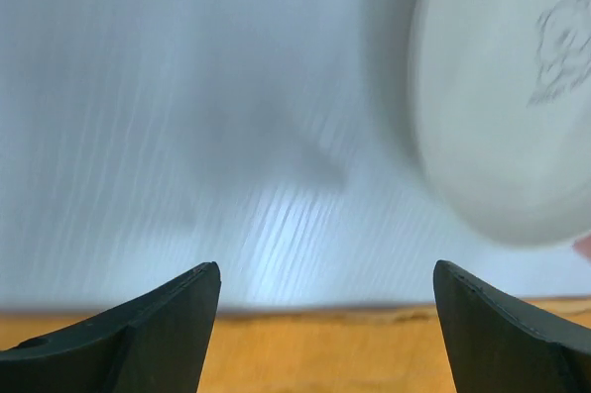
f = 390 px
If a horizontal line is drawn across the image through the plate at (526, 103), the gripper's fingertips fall below it.
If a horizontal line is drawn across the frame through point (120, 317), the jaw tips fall above it.
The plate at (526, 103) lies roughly 136 mm from the fingertips.
